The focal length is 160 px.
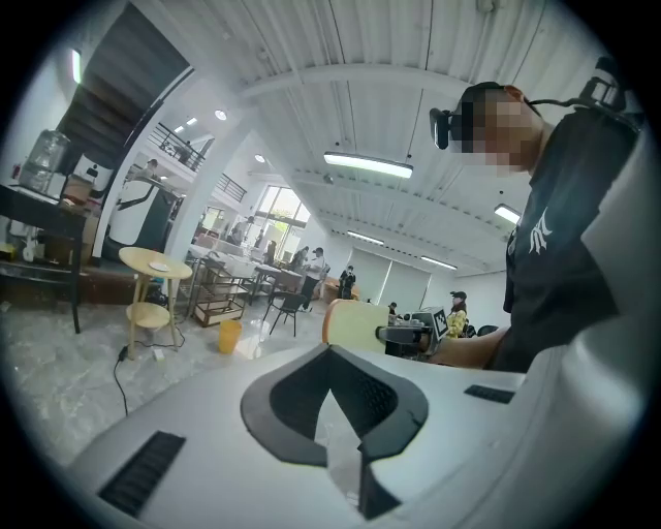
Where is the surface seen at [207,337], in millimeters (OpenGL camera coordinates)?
(-1367, -797, -1355)

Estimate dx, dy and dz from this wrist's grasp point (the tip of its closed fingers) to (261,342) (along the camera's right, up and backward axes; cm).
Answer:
(-89.2, -93.1, -165.2)

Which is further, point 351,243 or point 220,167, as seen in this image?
point 351,243

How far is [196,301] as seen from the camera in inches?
59.52

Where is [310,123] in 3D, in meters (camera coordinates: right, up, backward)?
(-0.290, 1.929, -1.684)

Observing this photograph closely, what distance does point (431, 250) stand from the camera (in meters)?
3.663

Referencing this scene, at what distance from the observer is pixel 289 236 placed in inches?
171.71

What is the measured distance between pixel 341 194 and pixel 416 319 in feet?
10.932

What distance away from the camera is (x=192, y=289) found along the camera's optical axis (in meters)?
1.436

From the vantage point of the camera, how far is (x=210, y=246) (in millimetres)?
1898

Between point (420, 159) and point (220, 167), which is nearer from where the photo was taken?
point (220, 167)

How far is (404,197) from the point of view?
7.962 feet

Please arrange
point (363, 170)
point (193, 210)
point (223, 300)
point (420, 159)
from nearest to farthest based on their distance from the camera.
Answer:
point (193, 210), point (420, 159), point (223, 300), point (363, 170)

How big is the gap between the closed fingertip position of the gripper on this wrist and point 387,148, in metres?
2.370

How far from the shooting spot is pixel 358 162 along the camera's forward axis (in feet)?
5.656

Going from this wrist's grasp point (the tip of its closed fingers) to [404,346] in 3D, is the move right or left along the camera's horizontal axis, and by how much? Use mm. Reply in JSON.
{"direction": "right", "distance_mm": 142}

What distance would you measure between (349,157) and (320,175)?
1.217 metres

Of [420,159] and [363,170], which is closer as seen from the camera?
[420,159]

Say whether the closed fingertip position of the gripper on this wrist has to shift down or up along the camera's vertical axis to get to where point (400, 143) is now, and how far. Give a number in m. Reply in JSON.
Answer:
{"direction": "up", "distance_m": 1.564}

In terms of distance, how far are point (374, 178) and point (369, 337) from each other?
2753 mm

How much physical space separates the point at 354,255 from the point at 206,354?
3806mm

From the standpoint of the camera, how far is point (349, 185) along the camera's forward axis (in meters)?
2.640

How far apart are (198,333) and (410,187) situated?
3.550 m

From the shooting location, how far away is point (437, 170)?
168.2cm

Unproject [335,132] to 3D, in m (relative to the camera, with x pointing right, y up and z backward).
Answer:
(0.047, 1.801, -1.749)

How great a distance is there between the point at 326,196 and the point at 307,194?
469mm

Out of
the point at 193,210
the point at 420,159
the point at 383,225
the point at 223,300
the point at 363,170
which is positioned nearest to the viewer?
the point at 193,210
